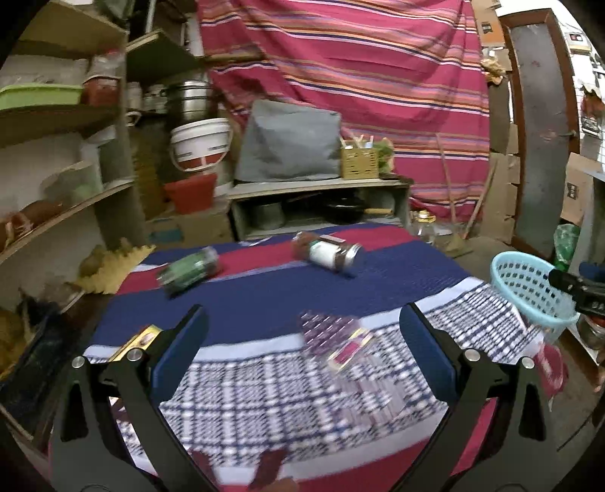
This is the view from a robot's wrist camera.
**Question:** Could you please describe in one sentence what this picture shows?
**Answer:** A gripper reaches over a surface covered with a striped and checked cloth holding jars and small packets, in a cluttered room with shelves, containers and a hanging striped fabric.

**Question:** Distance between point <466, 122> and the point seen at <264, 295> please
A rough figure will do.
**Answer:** About 168 cm, straight-line.

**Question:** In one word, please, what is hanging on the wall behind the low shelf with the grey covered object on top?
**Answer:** Fabric

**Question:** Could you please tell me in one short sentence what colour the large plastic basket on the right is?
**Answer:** The basket is light blue.

